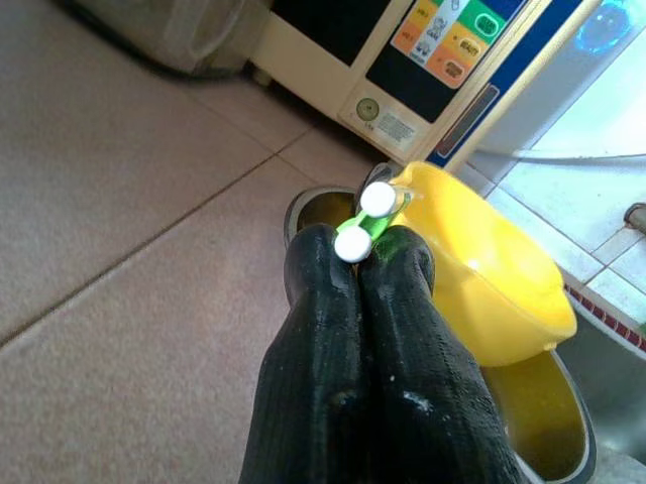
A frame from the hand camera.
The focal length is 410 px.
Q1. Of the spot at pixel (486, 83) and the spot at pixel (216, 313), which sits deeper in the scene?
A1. The spot at pixel (486, 83)

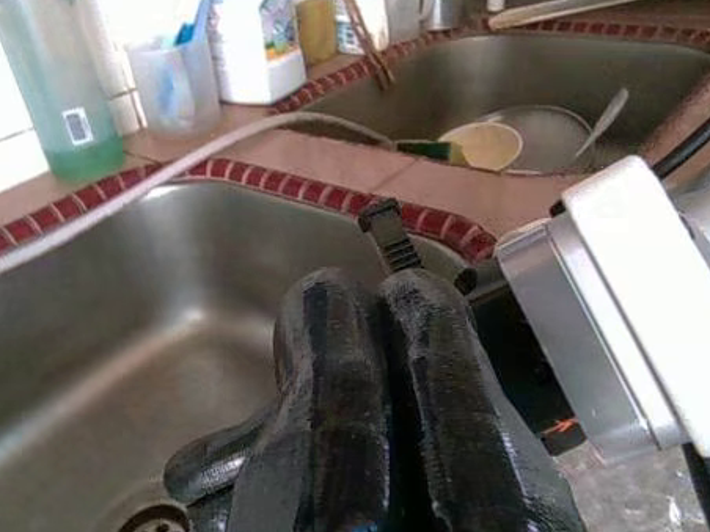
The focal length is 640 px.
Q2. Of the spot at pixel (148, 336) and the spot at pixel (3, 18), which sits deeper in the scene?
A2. The spot at pixel (148, 336)

